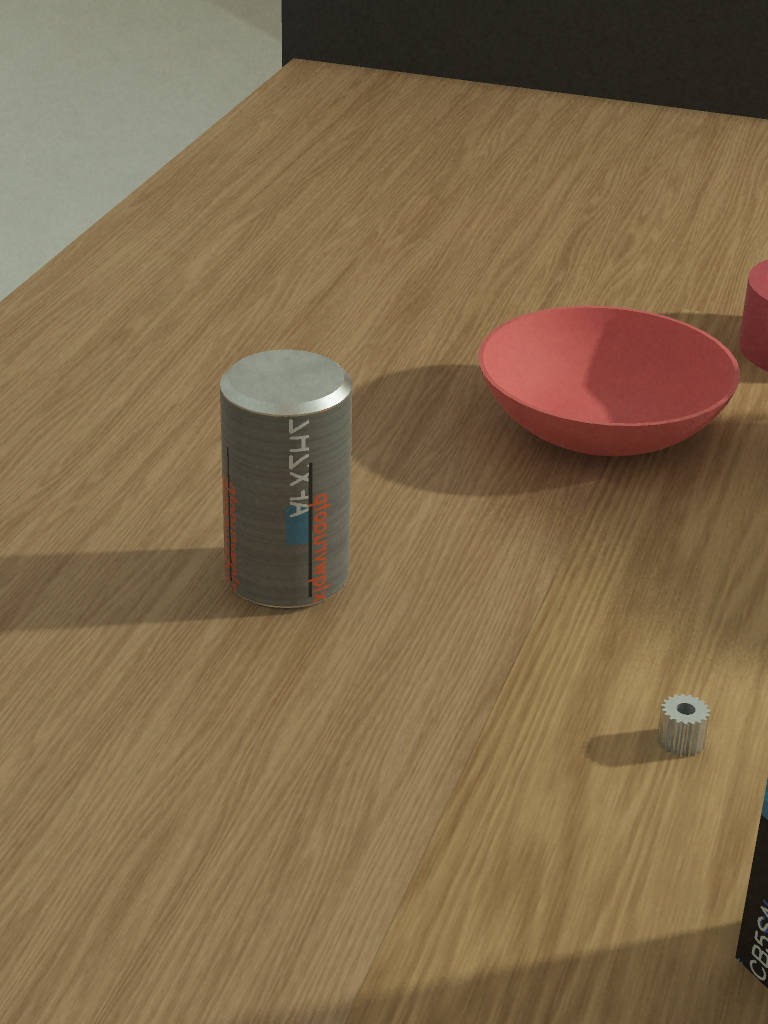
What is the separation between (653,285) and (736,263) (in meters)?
0.08

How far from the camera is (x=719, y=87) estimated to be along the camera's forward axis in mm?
1588

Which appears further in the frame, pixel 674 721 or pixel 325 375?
pixel 325 375

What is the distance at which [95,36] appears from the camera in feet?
14.72

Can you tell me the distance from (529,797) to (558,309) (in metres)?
0.42

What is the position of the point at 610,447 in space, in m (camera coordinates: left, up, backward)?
(-0.131, 0.037, -1.035)

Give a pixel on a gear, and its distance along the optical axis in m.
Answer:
[683,725], 0.828 m

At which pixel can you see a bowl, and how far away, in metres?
(607, 377), 1.142 metres

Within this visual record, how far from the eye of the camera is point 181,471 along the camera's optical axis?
41.24 inches

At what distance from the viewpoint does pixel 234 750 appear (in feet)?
2.74

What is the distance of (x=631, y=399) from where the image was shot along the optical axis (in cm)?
112.7

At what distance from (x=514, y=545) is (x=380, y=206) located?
488mm

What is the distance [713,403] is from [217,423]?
302 mm

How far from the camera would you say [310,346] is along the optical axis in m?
1.19

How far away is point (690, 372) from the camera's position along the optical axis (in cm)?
112.0

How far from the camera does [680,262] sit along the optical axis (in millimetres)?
1320

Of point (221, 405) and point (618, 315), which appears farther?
point (618, 315)

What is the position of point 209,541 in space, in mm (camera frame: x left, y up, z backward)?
(96, -16, -985)

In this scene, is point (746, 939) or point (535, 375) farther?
point (535, 375)
